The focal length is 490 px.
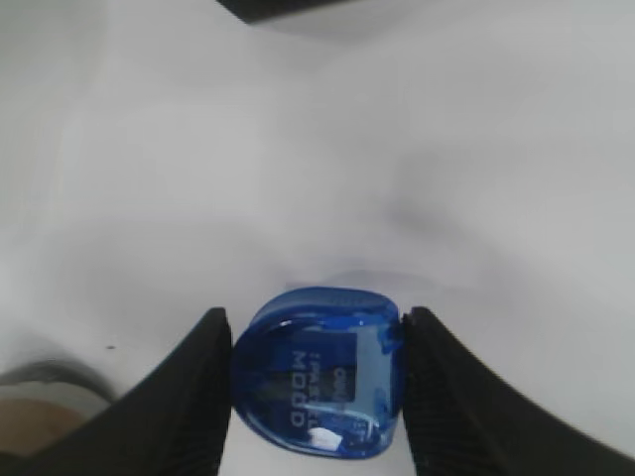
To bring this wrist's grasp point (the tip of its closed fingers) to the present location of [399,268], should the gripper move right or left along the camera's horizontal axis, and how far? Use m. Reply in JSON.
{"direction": "right", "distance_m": 0.025}

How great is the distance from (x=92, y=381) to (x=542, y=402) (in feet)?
0.471

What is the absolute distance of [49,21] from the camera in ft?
0.482

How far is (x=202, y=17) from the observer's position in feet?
0.457

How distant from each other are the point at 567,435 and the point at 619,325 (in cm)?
8.5

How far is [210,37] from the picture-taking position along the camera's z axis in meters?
0.140

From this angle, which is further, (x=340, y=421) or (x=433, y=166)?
(x=433, y=166)

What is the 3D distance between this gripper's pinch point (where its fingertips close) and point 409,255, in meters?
0.038

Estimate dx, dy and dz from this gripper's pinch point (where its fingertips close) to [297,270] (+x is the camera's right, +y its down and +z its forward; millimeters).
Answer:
(-6, -10, 28)

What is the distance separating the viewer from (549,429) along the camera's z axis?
69 millimetres

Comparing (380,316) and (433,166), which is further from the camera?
(433,166)

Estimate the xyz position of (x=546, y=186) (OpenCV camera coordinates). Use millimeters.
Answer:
(62, -9, 133)

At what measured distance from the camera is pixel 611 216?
0.132m

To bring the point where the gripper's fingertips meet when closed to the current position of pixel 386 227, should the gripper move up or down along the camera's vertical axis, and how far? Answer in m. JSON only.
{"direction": "up", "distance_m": 0.023}

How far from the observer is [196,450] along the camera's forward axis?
0.077m

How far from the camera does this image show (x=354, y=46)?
0.440 feet

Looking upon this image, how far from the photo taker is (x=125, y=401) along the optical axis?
0.257ft

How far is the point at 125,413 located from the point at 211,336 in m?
0.026

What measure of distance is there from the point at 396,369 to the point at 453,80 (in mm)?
78

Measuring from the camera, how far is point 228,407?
0.332 ft

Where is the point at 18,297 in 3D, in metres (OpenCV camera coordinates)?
(-0.102, 0.027, 0.167)

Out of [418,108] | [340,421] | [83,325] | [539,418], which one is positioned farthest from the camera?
[83,325]

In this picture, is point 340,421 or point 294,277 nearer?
point 340,421

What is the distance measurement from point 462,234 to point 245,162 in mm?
67

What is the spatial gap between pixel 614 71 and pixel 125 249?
14.9cm

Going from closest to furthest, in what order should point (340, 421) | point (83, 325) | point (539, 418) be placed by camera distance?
point (539, 418)
point (340, 421)
point (83, 325)

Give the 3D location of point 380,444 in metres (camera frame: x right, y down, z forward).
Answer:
(0.013, 0.047, 0.101)
